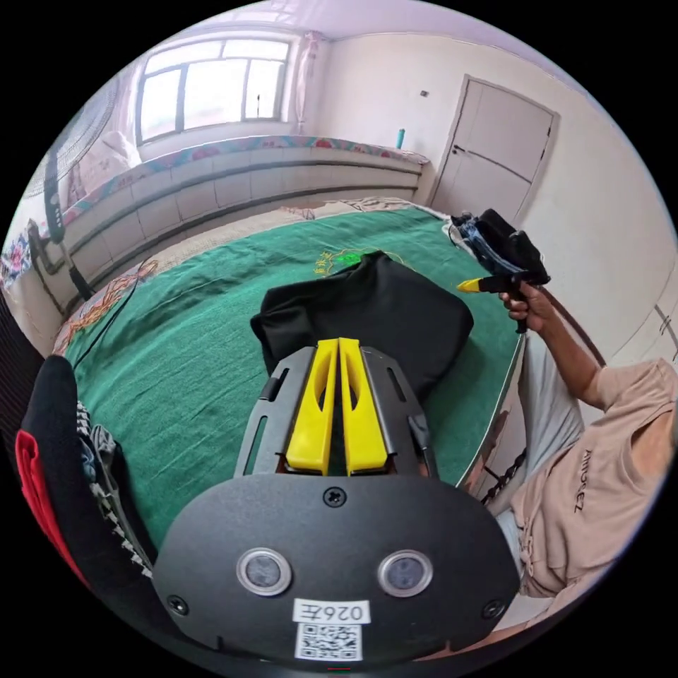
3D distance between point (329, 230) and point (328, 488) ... 75 centimetres.
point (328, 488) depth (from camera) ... 5 centimetres.
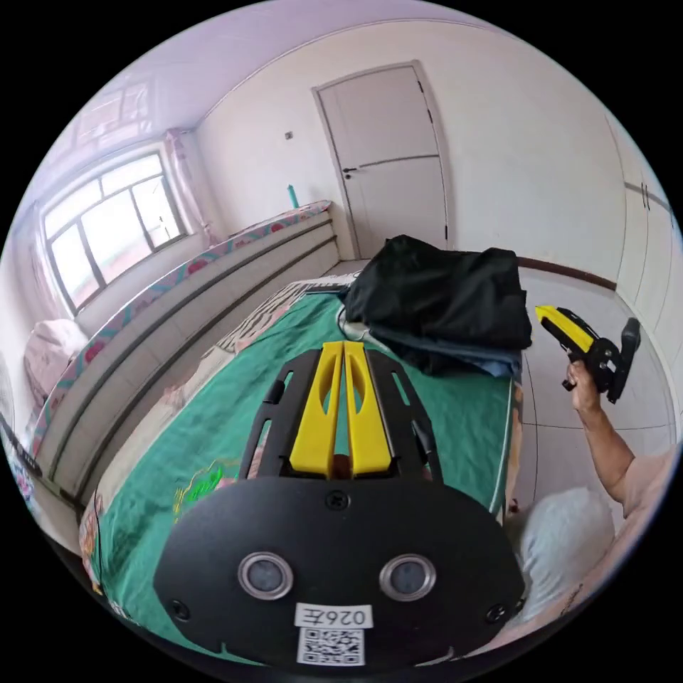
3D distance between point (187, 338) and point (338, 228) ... 217 centimetres.
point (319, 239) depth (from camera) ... 221 centimetres.
